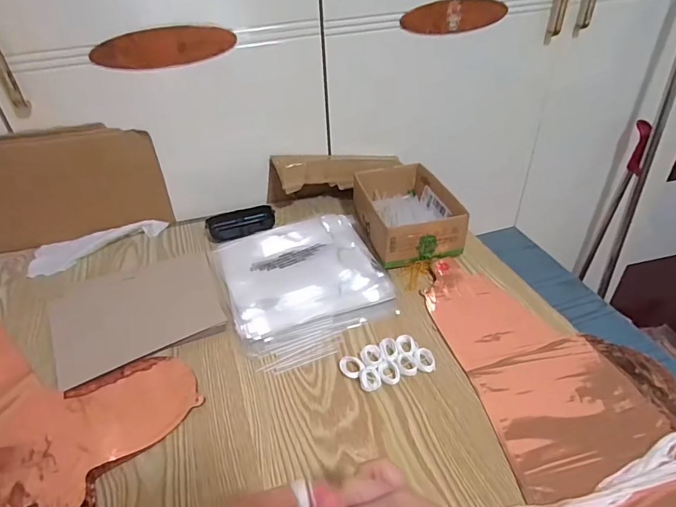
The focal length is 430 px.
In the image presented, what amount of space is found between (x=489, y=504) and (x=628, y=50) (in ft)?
3.275

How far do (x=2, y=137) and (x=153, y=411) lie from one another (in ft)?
1.535

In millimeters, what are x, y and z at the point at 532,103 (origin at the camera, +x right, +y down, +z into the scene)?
(417, -321, 931)

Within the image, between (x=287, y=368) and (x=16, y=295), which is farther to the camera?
(x=16, y=295)

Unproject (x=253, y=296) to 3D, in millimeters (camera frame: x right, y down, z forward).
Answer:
(-114, 58, 585)

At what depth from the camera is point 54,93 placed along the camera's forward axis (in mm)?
612

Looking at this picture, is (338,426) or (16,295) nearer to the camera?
(338,426)

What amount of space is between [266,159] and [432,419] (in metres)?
0.524

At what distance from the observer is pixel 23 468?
41.2 centimetres

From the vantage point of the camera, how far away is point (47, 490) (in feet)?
1.287

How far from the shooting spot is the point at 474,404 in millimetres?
456

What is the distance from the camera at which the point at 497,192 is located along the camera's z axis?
1.060 metres

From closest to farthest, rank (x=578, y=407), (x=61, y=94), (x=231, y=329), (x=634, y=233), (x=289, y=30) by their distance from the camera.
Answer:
(x=578, y=407) < (x=231, y=329) < (x=61, y=94) < (x=289, y=30) < (x=634, y=233)

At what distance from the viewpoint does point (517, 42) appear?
899mm

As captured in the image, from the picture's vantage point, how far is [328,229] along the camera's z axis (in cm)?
68.7

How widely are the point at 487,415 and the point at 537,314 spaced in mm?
167

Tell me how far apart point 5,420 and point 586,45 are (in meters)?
1.244

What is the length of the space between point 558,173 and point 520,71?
0.358 m

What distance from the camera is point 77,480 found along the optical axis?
15.68 inches

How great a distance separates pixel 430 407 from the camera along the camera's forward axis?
1.490 ft

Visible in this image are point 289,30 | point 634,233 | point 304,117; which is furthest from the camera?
point 634,233

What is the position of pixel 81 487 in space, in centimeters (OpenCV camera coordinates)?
(-23.3, 21.3, 39.4)
